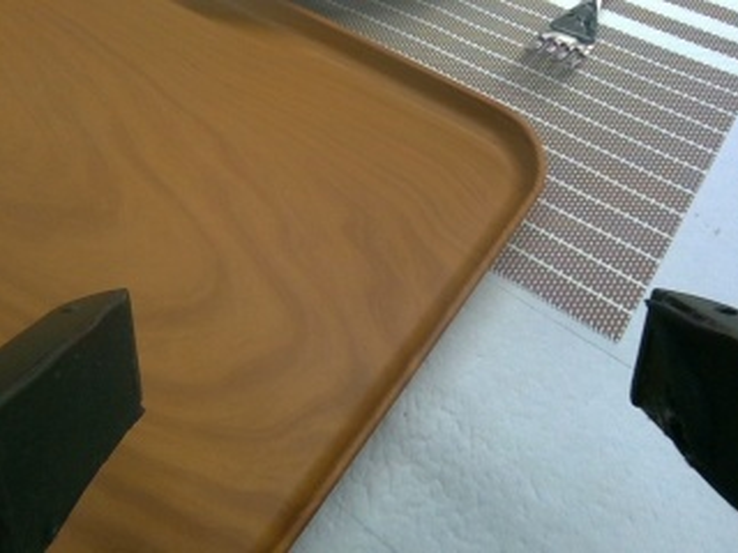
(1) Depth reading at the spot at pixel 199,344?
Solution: roughly 16.6 cm
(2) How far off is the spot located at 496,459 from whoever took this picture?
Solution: roughly 15.6 cm
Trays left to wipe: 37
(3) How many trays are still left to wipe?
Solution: There are 37 trays left to wipe.
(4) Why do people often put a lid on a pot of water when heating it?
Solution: To make it boil faster
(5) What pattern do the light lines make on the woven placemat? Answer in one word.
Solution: Stripes
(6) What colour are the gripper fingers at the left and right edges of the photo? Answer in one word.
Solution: Black
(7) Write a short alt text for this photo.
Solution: A brown wood-grain tray rests on a white surface beside a striped placemat with a fork, seen between two dark gripper fingers.
